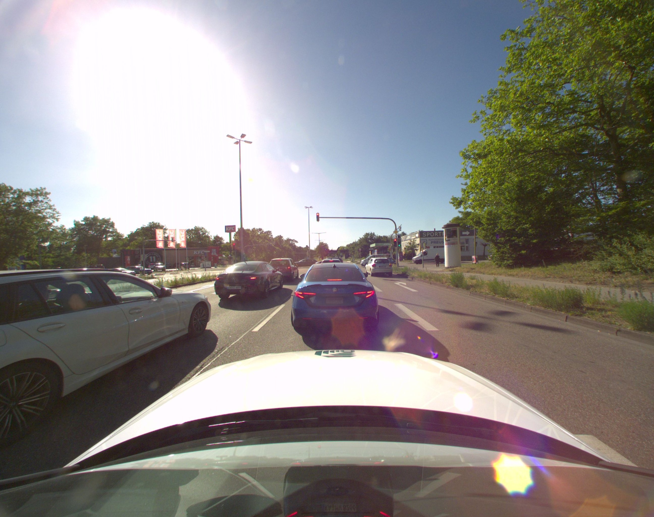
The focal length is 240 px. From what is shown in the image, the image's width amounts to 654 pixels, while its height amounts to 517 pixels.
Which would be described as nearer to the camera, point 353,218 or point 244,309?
point 244,309

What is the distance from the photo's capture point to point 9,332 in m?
2.11

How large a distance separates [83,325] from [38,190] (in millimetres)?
30097

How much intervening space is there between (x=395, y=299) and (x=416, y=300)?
2.40 feet

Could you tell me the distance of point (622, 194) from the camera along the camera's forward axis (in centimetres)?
1162

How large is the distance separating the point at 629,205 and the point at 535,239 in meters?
3.91

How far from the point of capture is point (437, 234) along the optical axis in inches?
2155

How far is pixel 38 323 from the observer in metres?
2.34

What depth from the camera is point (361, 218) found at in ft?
81.4

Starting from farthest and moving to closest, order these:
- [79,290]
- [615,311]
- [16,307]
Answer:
[615,311], [79,290], [16,307]

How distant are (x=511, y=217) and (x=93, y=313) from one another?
1734 cm

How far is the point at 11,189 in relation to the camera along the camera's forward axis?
2013cm

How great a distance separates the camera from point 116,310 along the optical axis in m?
3.11

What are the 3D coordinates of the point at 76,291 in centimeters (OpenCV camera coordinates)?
(-426, 57, 408)

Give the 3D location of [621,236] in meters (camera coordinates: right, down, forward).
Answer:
(11.74, -0.81, 9.90)

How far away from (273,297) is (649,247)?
13520mm

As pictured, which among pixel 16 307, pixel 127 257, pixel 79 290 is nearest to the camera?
pixel 16 307

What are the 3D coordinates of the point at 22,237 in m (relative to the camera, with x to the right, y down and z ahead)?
(-24.97, -1.58, 19.75)

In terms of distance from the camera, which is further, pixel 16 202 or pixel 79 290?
pixel 16 202

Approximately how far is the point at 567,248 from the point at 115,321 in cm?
1818

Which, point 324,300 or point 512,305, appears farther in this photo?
point 512,305

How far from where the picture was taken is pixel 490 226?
15.7m

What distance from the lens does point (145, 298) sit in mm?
3643
